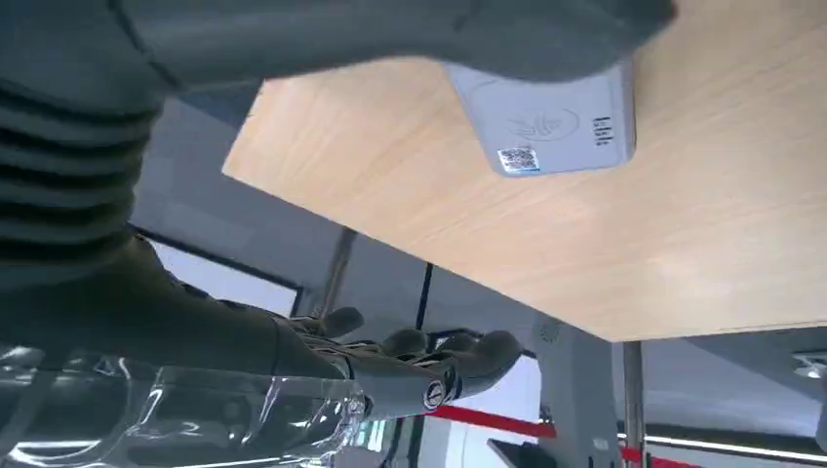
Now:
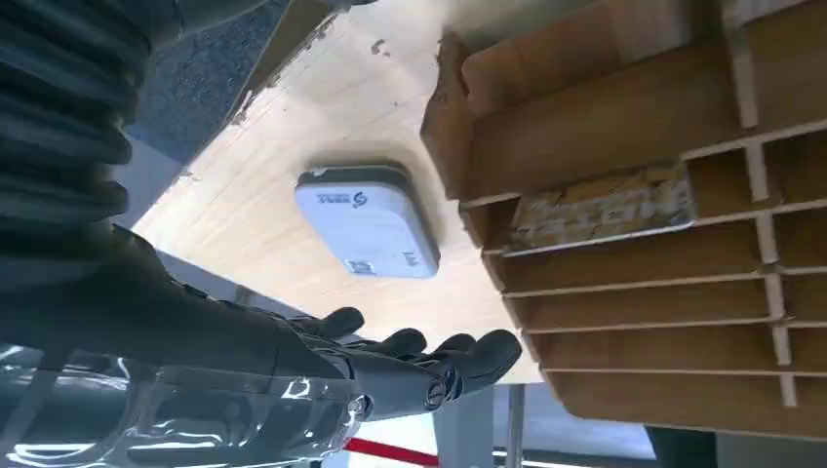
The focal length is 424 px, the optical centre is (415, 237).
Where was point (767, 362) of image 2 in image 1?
out of view
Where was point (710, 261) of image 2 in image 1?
out of view
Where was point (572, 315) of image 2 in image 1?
out of view
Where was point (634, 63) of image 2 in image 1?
out of view
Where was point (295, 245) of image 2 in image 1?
[419, 152]
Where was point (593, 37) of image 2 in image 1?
out of view
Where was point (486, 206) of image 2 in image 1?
out of view
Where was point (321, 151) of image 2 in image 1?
out of view
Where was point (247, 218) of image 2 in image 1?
[359, 117]
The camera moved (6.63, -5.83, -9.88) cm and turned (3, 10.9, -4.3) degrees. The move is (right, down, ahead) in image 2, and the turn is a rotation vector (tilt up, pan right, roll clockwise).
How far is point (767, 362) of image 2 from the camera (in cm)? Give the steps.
Same point in image 1: out of view, so can't triangulate
Estimated depth ≈ 17.3 cm
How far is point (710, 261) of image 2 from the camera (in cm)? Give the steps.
Same point in image 1: out of view, so can't triangulate
Estimated depth ≈ 15.9 cm
